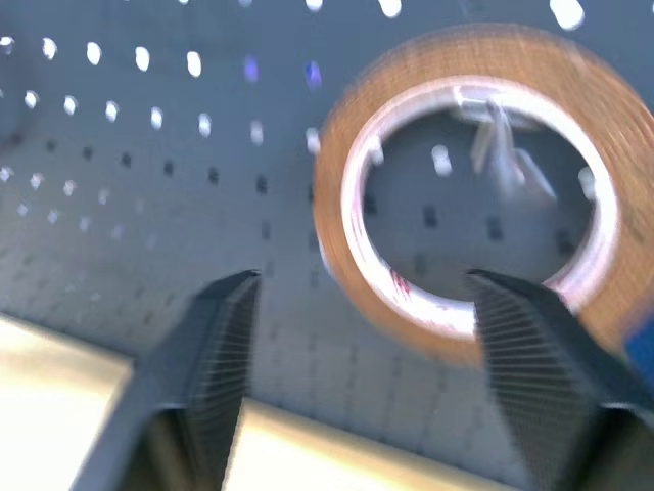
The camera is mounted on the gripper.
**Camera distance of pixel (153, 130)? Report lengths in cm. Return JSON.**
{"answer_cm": 15.0}

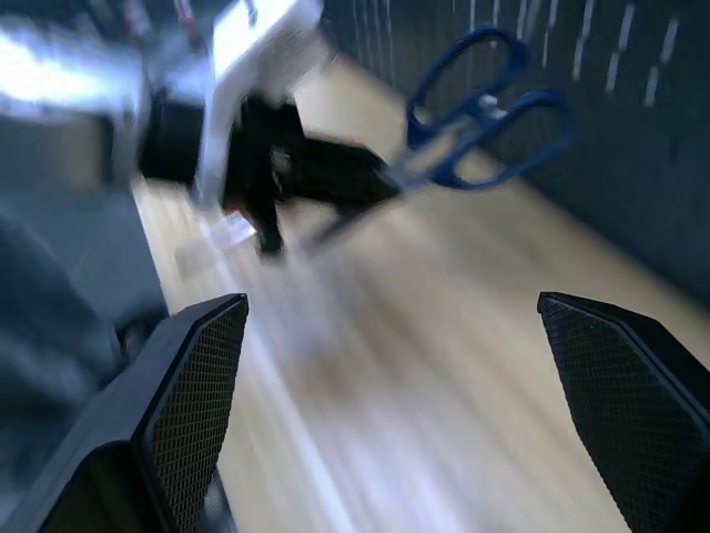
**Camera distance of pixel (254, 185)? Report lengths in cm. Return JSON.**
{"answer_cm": 22.9}

